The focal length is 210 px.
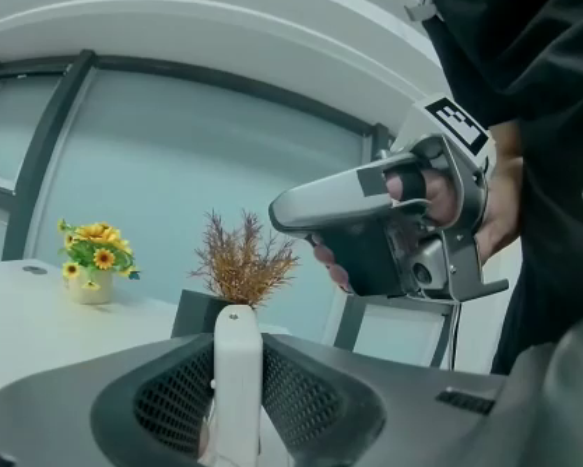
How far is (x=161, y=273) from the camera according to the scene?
78.9cm

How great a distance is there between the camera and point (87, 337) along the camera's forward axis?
0.205 meters

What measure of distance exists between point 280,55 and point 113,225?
1.060 m

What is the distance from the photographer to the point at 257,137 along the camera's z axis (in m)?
0.962

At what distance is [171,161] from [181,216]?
26.2 cm

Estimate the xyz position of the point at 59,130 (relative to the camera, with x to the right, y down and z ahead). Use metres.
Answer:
(-1.090, -0.522, 0.559)

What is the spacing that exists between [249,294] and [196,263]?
1.824ft

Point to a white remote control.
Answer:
(238, 415)

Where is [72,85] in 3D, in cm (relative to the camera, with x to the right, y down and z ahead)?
(-101.7, -75.2, 53.0)

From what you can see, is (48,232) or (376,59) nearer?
(48,232)

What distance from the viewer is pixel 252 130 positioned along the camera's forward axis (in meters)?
0.953

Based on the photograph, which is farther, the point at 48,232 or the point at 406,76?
the point at 406,76

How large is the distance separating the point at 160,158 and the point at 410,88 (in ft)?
4.021

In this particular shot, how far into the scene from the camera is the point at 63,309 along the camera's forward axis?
227 mm

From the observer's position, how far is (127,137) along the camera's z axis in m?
0.734

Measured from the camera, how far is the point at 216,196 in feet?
2.904

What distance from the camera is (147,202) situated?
77.3 centimetres

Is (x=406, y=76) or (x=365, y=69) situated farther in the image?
(x=406, y=76)
